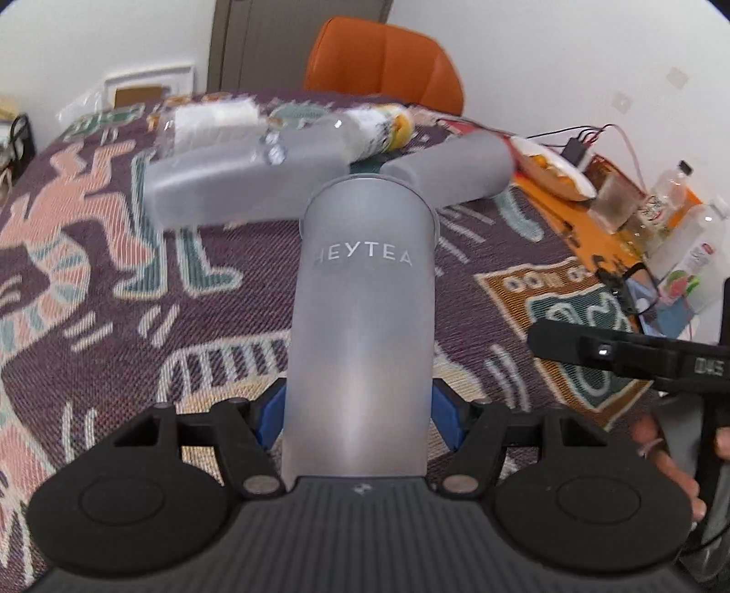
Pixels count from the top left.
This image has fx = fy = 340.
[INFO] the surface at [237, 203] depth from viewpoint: 232 mm
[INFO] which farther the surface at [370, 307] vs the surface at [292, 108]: the surface at [292, 108]
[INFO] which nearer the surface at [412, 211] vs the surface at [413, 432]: the surface at [413, 432]
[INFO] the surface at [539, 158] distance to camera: 543 mm
